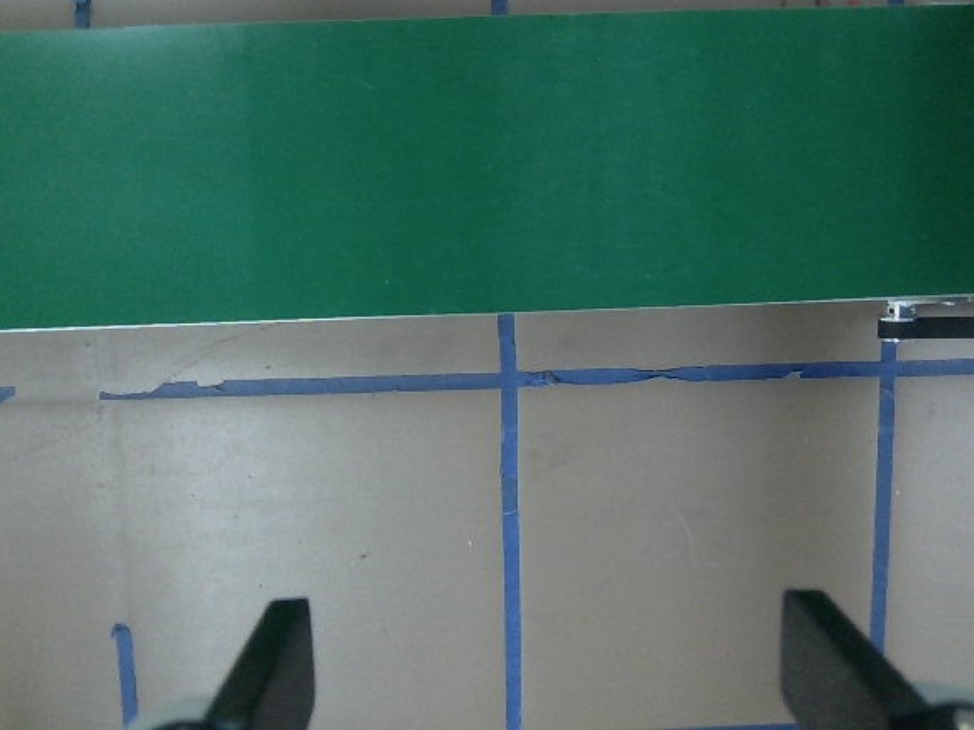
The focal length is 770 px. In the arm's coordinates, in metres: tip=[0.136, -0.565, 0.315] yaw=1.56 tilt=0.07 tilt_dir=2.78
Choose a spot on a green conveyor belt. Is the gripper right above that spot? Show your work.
Green conveyor belt: pixel (221, 173)
Where the gripper would land: (493, 403)
Offset right in the image: about -0.138 m
Offset up in the image: about 0.132 m
Image right, in the arm's axes = (cos(yaw), sin(yaw)) = (cos(1.56), sin(1.56)) = (0.011, 1.000)
Image up, in the arm's axes = (-sin(yaw), cos(yaw)) = (-1.000, 0.011)
Move = offset right * image right + offset up * image up = -0.138 * (0.011, 1.000) + 0.132 * (-1.000, 0.011) = (-0.134, -0.137) m
Target = tip + move = (0.136, -0.565) + (-0.134, -0.137) = (0.002, -0.702) m
Length of the move = sqrt((-0.134)^2 + (-0.137)^2) = 0.192 m
Lined up (within 0.02 m)? 0.192 >= 0.02, so no
